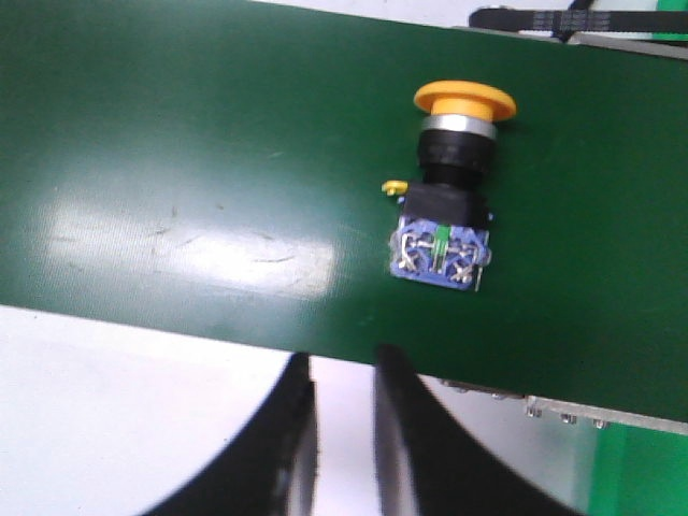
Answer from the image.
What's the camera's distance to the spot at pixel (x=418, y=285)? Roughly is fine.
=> 22 centimetres
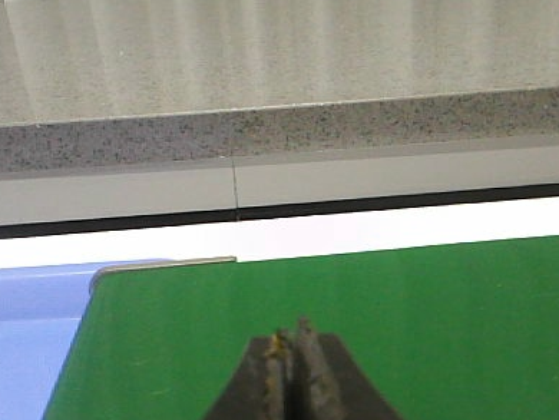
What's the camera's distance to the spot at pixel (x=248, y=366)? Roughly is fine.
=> 11 centimetres
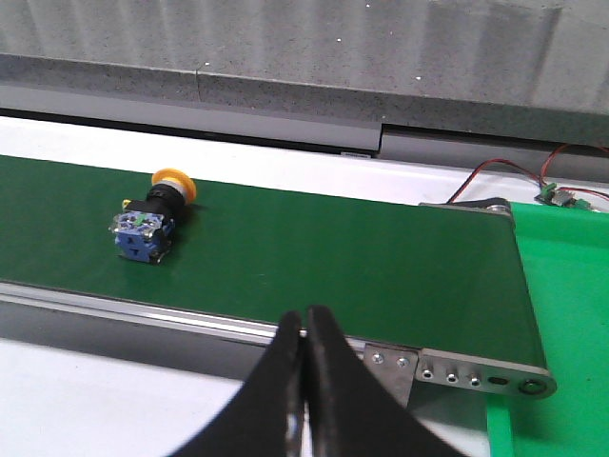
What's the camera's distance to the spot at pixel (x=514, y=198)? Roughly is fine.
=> 53 centimetres
